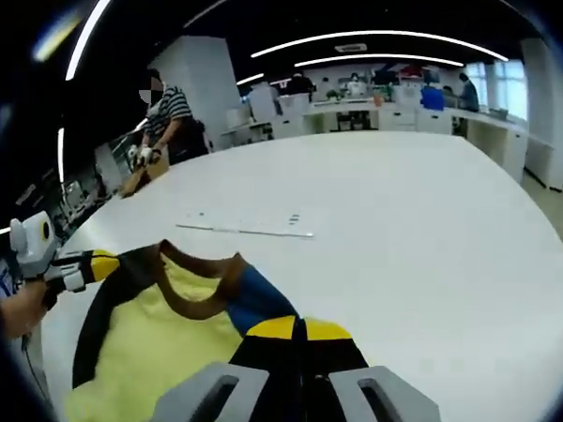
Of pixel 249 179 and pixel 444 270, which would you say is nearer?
pixel 444 270

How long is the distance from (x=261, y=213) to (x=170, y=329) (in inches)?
9.22

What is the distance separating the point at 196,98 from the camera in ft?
7.173

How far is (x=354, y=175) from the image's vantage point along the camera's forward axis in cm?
37.7

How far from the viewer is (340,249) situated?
22.2 cm

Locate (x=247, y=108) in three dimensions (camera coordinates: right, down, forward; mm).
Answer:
(-462, -1348, 2341)

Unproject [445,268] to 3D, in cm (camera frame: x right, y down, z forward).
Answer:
(17.1, 5.8, 15.1)

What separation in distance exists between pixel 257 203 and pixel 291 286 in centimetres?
20.8

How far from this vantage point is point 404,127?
156.6 cm

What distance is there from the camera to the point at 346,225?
0.255m

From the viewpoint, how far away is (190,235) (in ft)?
1.102

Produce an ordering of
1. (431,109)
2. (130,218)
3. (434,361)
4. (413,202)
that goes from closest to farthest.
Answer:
(434,361) < (413,202) < (130,218) < (431,109)

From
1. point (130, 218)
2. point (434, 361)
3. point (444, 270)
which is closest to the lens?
point (434, 361)

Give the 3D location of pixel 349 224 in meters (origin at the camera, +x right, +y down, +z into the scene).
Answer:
(0.091, 0.018, 0.255)

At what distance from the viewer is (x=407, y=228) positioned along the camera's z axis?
218 mm

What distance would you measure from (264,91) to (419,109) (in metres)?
1.678

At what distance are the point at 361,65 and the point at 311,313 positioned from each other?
5.442 m

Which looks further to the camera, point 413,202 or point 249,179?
point 249,179

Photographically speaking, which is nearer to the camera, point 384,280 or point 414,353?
point 414,353

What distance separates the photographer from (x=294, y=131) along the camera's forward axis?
2090 millimetres

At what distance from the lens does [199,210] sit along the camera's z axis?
419mm

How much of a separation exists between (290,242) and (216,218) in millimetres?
177

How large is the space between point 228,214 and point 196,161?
783 millimetres
